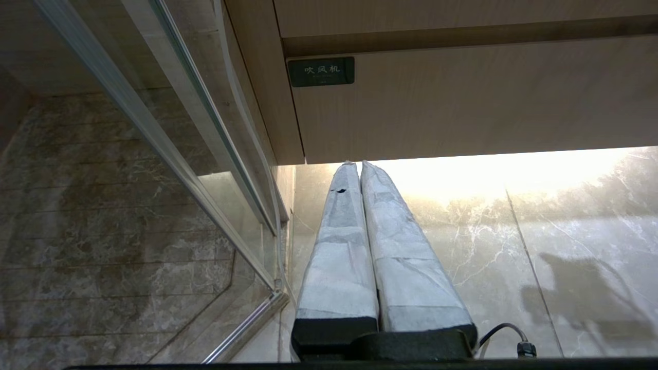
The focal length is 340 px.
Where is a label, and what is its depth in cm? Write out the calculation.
Location: (314, 72)
Endpoints: (289, 74), (353, 70)
Size in the image = sqrt((353 - 289)^2 + (74 - 70)^2) = 64 px
Actual size: about 9.7 cm
Distance = focal length * actual size / size in the image = 340 * 9.7 / 64 = 51.5 cm
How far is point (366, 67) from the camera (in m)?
0.499
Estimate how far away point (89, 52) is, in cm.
21.9
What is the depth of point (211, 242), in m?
0.802
